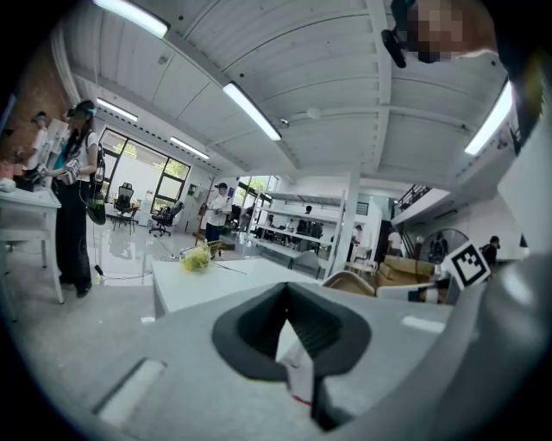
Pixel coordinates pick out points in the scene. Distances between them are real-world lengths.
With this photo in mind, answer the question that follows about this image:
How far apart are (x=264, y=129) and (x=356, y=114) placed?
147.8 cm

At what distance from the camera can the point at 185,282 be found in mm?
406

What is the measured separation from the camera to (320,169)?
120.43 inches

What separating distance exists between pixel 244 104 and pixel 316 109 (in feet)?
3.221

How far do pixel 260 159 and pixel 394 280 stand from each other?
417.1cm

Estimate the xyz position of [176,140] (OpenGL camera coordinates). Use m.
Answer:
(-2.685, 2.029, -2.524)

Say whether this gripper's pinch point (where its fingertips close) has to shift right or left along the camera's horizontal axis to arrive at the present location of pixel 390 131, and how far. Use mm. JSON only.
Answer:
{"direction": "right", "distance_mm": 1773}

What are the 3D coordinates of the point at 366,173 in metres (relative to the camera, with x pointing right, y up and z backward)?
(1.890, 1.017, -2.503)

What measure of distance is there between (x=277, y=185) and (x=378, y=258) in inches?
195.04

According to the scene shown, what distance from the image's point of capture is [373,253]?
378.3cm

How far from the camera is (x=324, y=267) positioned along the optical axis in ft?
7.095

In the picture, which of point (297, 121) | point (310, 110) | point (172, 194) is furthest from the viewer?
point (172, 194)

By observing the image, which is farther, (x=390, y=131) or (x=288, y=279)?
(x=390, y=131)

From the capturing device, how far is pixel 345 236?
2519mm

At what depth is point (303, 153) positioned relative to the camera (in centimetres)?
293.2

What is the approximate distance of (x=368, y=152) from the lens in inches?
85.87

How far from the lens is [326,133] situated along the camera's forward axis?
2104 millimetres

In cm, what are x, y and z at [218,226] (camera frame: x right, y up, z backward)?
(-134.6, -14.8, -267.0)

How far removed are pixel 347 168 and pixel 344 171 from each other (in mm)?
111

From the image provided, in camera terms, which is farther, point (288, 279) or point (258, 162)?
point (258, 162)

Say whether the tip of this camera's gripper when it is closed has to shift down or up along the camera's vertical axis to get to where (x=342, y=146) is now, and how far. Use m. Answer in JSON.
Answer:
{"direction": "up", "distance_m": 1.535}

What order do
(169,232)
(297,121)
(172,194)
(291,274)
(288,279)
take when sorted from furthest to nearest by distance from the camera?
(172,194)
(169,232)
(297,121)
(291,274)
(288,279)

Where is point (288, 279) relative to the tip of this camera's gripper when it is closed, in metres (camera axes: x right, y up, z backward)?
(0.041, -0.324, -0.660)

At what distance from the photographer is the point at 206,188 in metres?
4.504

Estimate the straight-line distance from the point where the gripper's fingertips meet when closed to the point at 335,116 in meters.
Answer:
2.444

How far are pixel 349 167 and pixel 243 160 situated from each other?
3.148 meters
